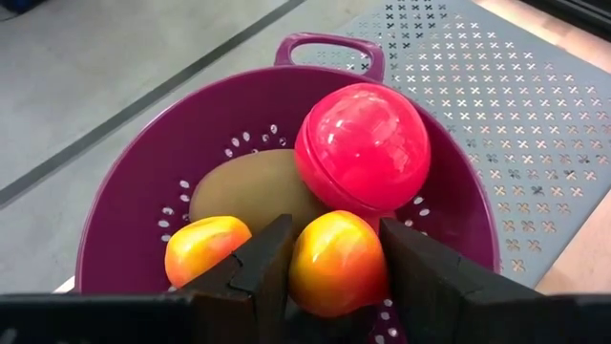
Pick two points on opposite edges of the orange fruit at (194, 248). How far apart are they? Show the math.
Physical size ≈ 3.1 cm
Edges: (165, 268), (239, 219)
Size in pixels = √((239 - 165)² + (268 - 219)²) = 89 px
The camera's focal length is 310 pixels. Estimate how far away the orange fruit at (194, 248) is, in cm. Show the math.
Distance = focal length × physical size / size in pixels = 310 × 3.1 / 89 = 10.8 cm
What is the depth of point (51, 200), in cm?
133.6
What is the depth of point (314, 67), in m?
0.14
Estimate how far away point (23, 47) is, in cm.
180.9
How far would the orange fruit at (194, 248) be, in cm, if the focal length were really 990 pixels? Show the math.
Distance = focal length × physical size / size in pixels = 990 × 3.1 / 89 = 34.5 cm
